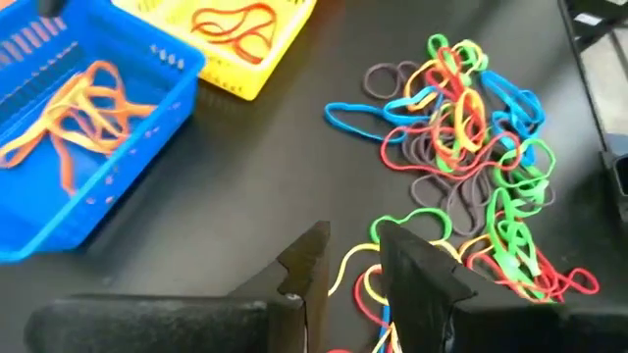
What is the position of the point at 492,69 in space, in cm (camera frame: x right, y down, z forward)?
(20.0, -12.7, 36.0)

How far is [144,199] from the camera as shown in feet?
0.707

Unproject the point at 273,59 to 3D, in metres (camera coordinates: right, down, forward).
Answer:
(-0.030, -0.082, 0.215)

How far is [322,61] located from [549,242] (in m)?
0.269

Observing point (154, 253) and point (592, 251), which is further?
point (592, 251)

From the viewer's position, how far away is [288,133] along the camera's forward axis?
0.863 feet

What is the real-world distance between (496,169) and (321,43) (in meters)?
0.204

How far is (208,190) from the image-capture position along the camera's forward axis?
0.229 m

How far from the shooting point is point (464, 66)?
1.139 feet

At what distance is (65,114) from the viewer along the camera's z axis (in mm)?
215

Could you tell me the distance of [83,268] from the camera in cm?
19.2

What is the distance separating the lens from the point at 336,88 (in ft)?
0.961

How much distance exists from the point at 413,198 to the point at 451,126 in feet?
0.290

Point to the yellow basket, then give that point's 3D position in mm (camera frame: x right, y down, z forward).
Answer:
[245,28], at (-65, -138, 289)

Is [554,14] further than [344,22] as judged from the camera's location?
Yes

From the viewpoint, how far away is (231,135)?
0.249m
